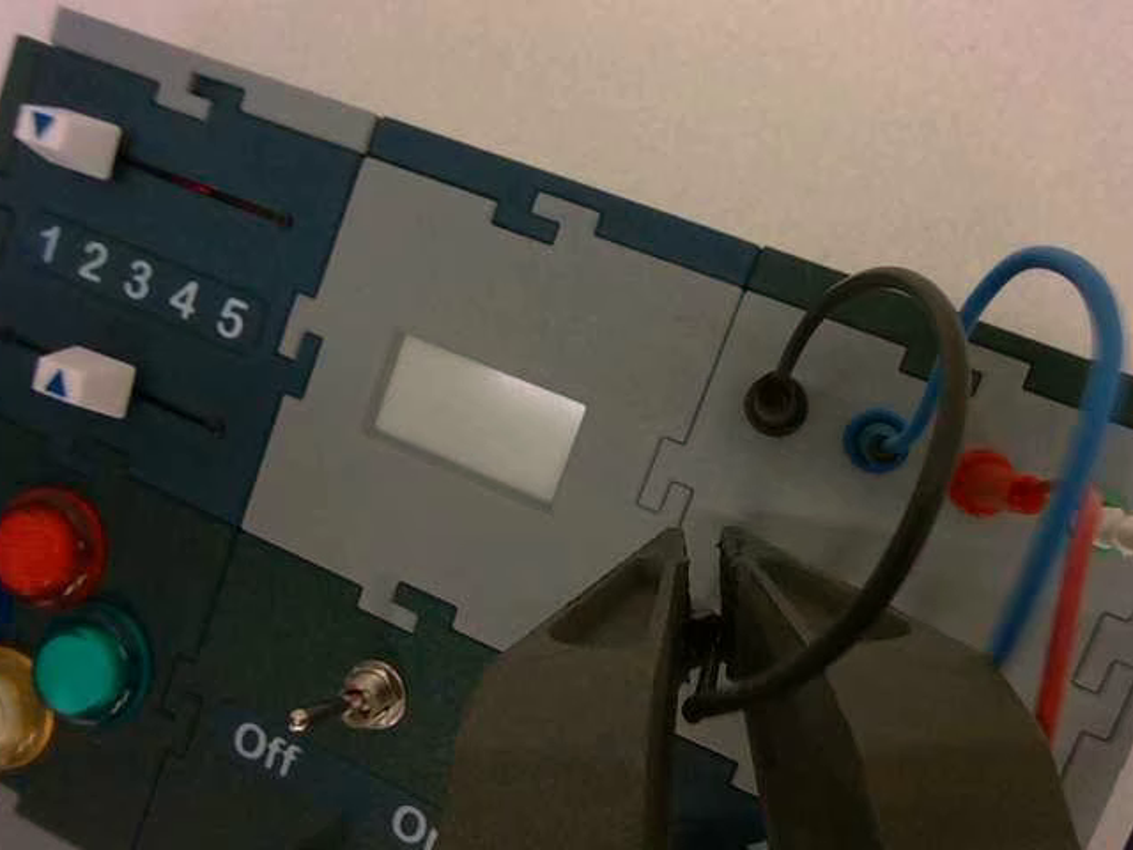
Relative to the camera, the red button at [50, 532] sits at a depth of 0.191 m.
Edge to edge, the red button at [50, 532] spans 0.027 m.
